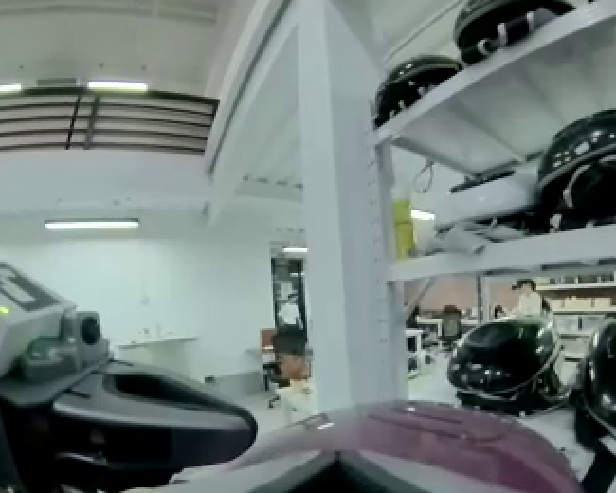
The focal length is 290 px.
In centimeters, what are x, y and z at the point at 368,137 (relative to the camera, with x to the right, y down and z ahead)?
(18.4, -34.8, 88.9)

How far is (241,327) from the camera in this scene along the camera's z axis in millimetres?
4060

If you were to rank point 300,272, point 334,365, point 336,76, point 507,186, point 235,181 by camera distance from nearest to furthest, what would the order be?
1. point 507,186
2. point 334,365
3. point 336,76
4. point 235,181
5. point 300,272

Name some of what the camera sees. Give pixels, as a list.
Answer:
- lid (465, 435)

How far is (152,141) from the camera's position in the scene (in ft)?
10.414

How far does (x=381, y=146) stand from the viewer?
0.870m

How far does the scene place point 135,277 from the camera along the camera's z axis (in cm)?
360.3

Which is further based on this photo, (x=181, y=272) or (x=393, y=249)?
(x=181, y=272)

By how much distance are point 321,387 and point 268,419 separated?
8.251 feet

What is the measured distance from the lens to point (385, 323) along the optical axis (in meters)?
0.782

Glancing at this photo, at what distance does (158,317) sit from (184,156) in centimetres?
207.2

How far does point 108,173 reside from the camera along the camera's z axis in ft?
9.476

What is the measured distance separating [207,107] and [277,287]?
2826 millimetres

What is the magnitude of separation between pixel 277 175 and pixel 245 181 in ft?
1.226

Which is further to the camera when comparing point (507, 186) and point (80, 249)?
point (80, 249)

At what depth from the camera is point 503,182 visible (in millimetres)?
571

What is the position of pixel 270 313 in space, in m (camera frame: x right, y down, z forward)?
(-0.597, 1.022, 4.320)

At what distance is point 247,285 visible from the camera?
4.246m
